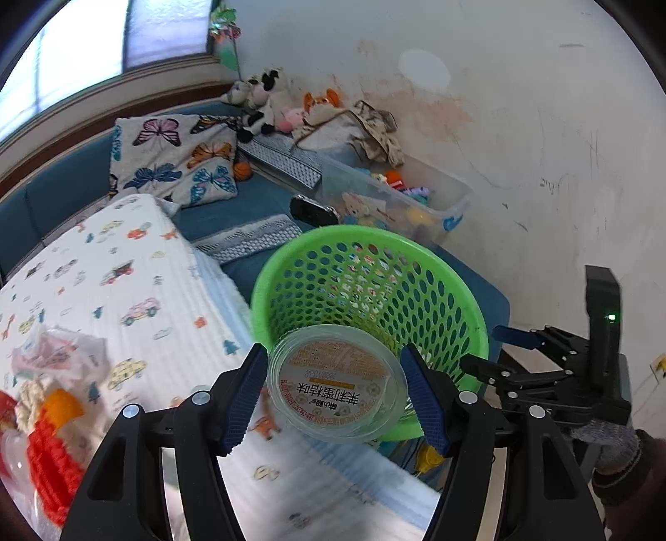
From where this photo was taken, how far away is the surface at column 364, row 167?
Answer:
86 cm.
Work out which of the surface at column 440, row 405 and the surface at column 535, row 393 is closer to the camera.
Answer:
The surface at column 440, row 405.
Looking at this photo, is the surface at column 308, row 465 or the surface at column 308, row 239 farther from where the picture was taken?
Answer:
The surface at column 308, row 239.
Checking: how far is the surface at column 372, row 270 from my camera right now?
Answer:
38 cm.
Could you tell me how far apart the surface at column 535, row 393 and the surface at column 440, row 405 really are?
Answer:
12 cm.
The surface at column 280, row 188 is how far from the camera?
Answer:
101 cm.
